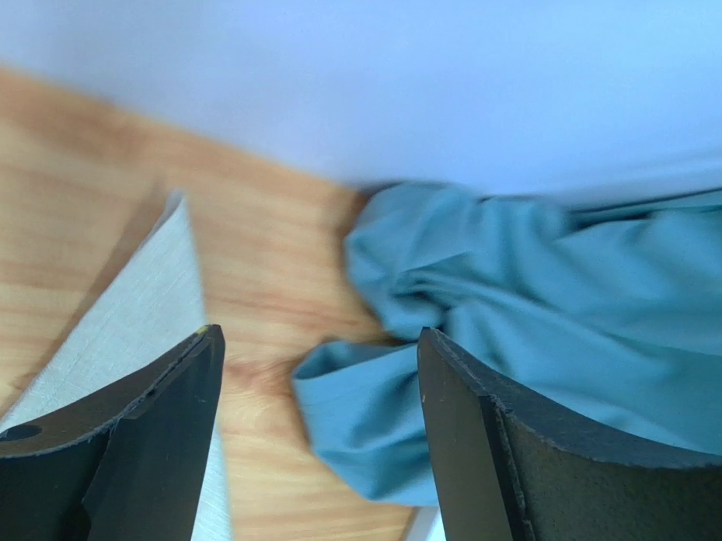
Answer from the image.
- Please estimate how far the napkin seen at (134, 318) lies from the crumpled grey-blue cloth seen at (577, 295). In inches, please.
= 11.2
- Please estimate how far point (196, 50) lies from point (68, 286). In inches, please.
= 5.1
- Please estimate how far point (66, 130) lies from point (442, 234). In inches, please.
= 8.9
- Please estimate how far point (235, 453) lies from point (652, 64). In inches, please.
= 11.1
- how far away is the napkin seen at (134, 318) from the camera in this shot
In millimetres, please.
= 252
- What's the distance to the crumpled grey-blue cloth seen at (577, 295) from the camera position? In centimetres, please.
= 35.6
